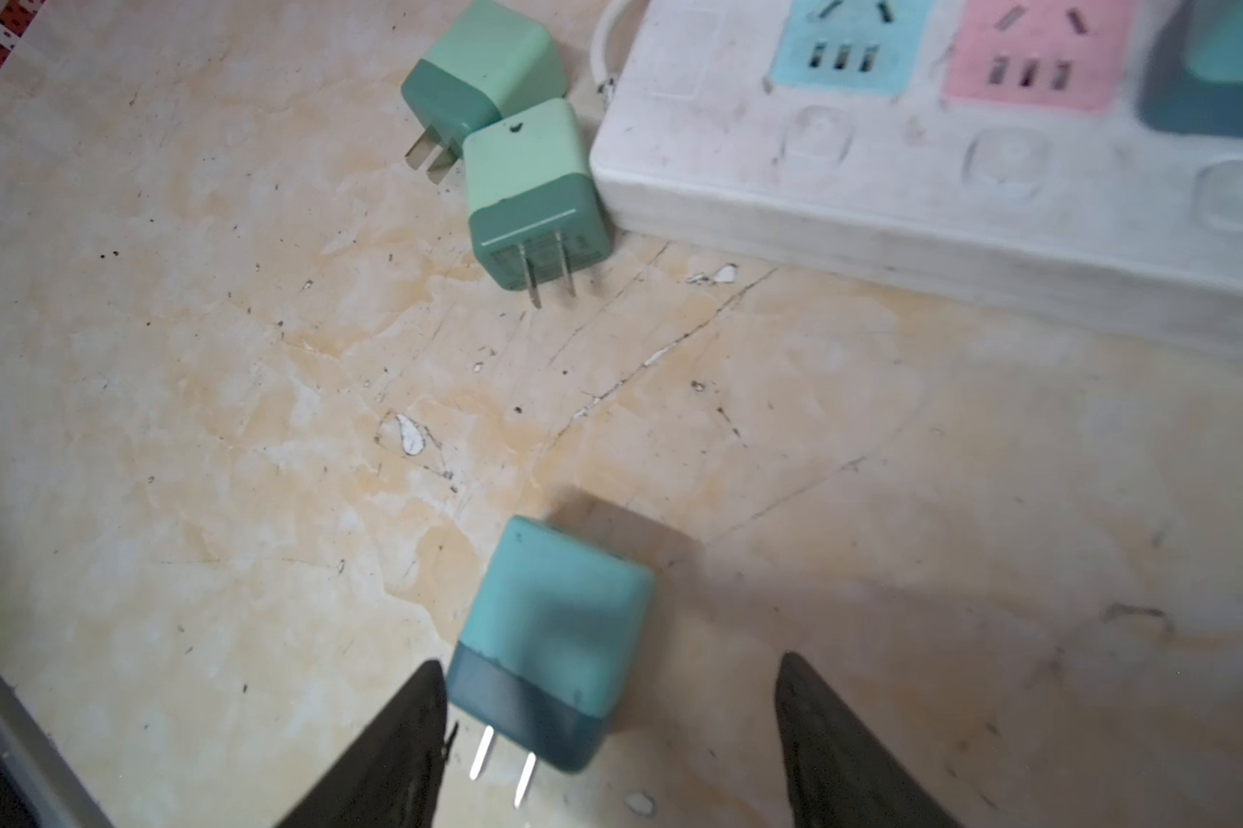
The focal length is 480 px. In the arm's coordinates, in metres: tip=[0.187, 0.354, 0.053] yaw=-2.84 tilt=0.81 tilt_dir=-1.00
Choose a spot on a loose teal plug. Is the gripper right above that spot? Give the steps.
Loose teal plug: at (556, 636)
Where the gripper would land: (622, 672)
Offset right in the image ~ -0.016 m
Offset up in the image ~ 0.007 m
Image right, in the arm's axes = (cos(yaw), sin(yaw)) = (cos(-2.84), sin(-2.84)) = (-0.955, -0.297)
Image up, in the arm's axes = (-sin(yaw), cos(yaw)) = (0.297, -0.955)
Move = offset right * image right + offset up * image up = -0.016 * (-0.955, -0.297) + 0.007 * (0.297, -0.955) = (0.017, -0.002) m
Target = tip + move = (0.187, 0.354) + (0.017, -0.002) = (0.204, 0.352) m
Distance to move = sqrt(0.017**2 + (-0.002)**2) = 0.017 m
Lined up (within 0.02 m)? 0.017 < 0.02, so yes
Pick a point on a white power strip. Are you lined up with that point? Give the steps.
White power strip: at (876, 186)
Where the gripper would land: (622, 672)
Offset right in the image ~ 0.067 m
Offset up in the image ~ 0.105 m
Image right, in the arm's axes = (cos(yaw), sin(yaw)) = (cos(-2.84), sin(-2.84)) = (-0.955, -0.297)
Image up, in the arm's axes = (-sin(yaw), cos(yaw)) = (0.297, -0.955)
Move = offset right * image right + offset up * image up = 0.067 * (-0.955, -0.297) + 0.105 * (0.297, -0.955) = (-0.033, -0.120) m
Target = tip + move = (0.187, 0.354) + (-0.033, -0.120) = (0.154, 0.234) m
Distance to move = sqrt((-0.033)**2 + (-0.120)**2) = 0.124 m
Lined up (within 0.02 m)? 0.124 >= 0.02, so no
